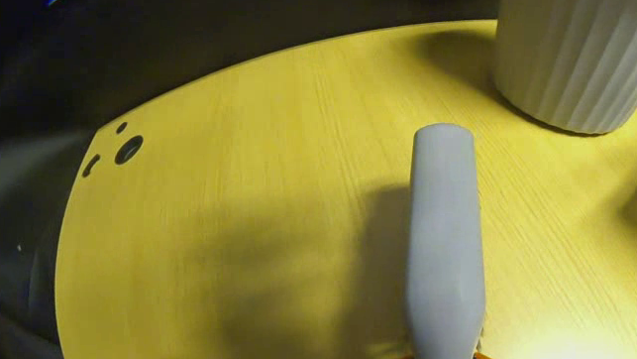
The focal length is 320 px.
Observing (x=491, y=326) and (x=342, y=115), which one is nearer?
(x=491, y=326)

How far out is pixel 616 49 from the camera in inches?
5.65

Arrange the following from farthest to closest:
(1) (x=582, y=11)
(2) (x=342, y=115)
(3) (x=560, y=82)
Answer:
1. (2) (x=342, y=115)
2. (3) (x=560, y=82)
3. (1) (x=582, y=11)

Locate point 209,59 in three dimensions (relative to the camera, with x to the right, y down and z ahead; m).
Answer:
(-0.172, -0.189, 0.410)

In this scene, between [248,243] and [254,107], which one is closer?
[248,243]

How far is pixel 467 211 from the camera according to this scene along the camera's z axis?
12.5 centimetres

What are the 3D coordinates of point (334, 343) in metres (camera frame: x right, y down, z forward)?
(0.002, 0.118, 0.182)

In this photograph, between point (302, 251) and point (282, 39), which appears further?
point (282, 39)

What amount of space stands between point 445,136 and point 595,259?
0.540 ft

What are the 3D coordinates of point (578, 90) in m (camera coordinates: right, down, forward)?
(0.213, -0.101, 0.199)

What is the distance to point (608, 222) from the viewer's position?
0.173 m

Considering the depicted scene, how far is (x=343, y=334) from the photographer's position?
0.184 m

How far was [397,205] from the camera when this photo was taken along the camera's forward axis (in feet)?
0.777

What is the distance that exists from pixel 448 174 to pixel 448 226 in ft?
0.101

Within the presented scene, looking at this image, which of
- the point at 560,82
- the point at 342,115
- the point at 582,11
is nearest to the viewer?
the point at 582,11

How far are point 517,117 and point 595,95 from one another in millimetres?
89

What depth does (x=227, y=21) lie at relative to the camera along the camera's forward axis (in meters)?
0.350

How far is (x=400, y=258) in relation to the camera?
0.209m

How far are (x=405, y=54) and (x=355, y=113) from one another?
0.148m

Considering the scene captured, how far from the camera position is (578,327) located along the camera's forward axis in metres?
0.135

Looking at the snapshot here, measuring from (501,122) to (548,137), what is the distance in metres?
0.051

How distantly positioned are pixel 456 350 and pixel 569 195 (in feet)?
0.656

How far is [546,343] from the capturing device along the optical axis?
13.7 centimetres
